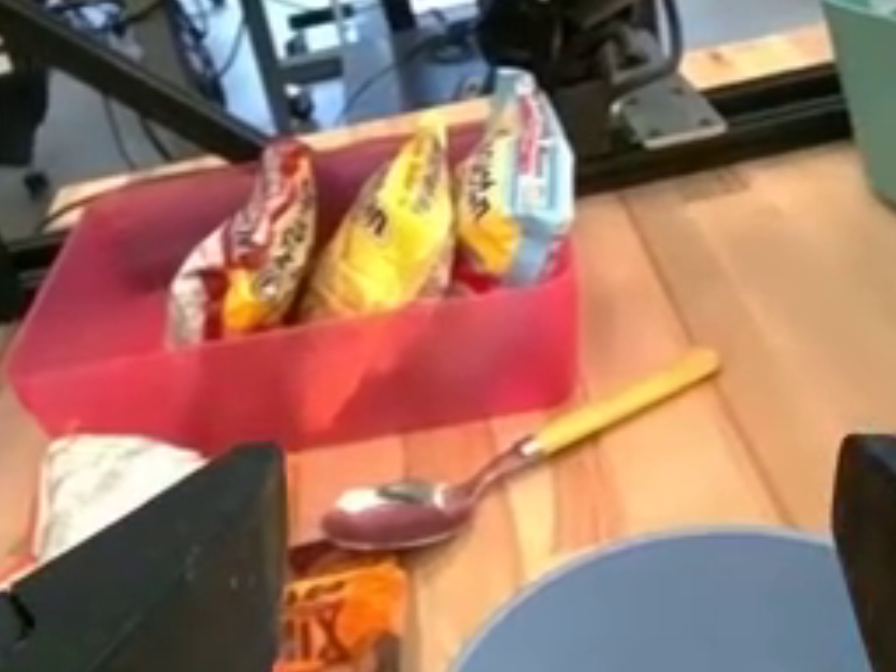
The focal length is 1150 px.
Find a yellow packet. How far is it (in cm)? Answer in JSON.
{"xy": [386, 260], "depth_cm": 48.3}
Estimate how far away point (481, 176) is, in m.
0.517
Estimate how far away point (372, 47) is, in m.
2.962
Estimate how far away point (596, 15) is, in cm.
60.6
